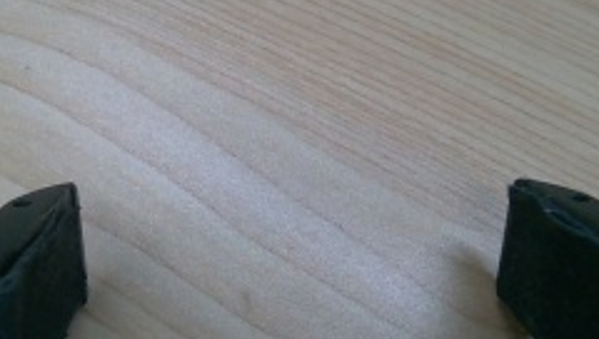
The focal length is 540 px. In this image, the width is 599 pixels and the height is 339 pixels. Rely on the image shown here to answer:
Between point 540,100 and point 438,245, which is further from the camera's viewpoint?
point 540,100

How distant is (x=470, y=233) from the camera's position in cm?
11.3

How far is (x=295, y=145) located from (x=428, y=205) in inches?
1.19

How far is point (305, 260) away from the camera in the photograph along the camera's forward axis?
106mm

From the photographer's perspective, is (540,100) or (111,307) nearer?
(111,307)

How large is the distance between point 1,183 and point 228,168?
48 millimetres

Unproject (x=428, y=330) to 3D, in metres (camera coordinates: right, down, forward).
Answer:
(0.023, 0.030, 0.102)

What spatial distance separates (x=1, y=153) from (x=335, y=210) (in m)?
0.07

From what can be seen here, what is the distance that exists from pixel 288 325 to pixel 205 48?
0.07 meters

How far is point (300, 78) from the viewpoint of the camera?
128 mm

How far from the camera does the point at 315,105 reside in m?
0.12

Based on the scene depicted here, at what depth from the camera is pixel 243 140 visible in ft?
0.39

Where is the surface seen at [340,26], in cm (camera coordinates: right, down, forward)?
(1.0, -3.6, 13.7)

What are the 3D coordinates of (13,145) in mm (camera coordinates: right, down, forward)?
(-62, -5, 112)

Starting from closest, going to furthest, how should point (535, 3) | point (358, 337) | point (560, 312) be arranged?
1. point (560, 312)
2. point (358, 337)
3. point (535, 3)

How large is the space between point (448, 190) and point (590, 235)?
4.4 centimetres

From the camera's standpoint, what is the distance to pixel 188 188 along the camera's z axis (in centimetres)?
11.2

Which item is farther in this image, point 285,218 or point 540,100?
point 540,100

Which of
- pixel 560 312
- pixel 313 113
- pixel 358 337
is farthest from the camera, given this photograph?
pixel 313 113

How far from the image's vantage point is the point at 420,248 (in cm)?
11.0

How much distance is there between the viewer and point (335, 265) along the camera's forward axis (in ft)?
0.35

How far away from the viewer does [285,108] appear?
124 millimetres
